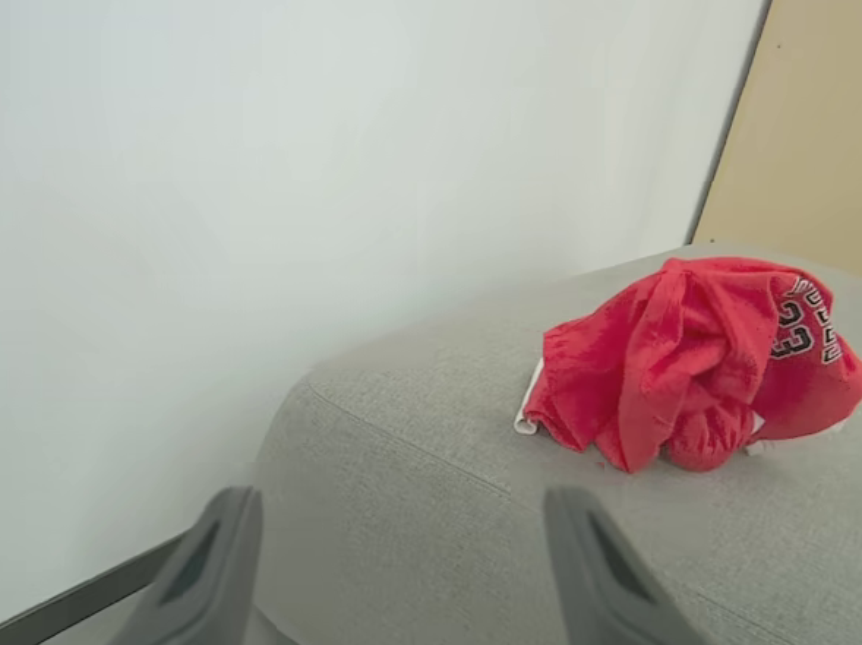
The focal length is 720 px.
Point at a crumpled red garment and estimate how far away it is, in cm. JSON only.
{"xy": [675, 369], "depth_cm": 40.9}
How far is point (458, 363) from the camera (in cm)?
57.5
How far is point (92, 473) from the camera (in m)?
0.69
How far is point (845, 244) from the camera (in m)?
1.70
